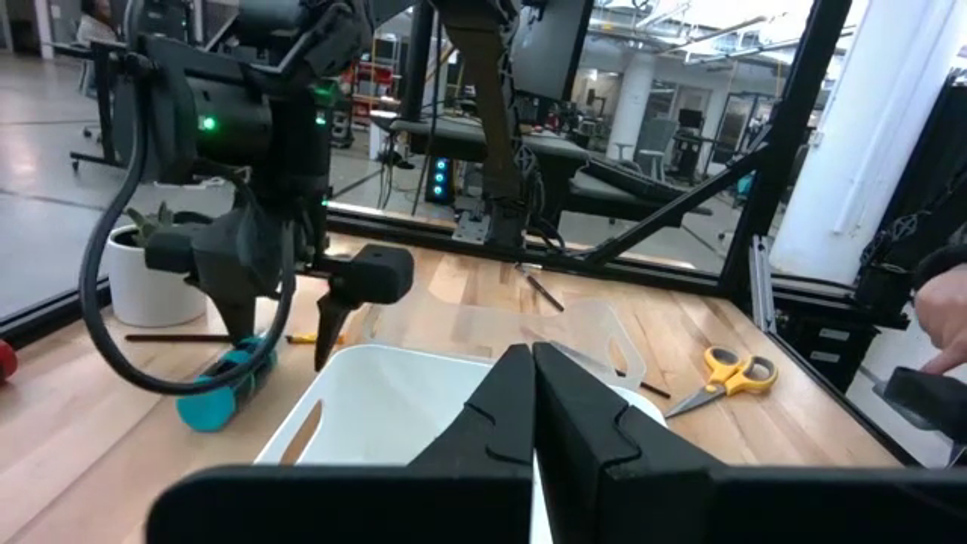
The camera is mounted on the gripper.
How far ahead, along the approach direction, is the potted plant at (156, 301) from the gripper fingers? 29.2 centimetres
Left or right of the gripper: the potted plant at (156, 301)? left
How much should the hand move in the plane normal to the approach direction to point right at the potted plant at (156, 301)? 29.9 centimetres to the left / 10.8 centimetres down
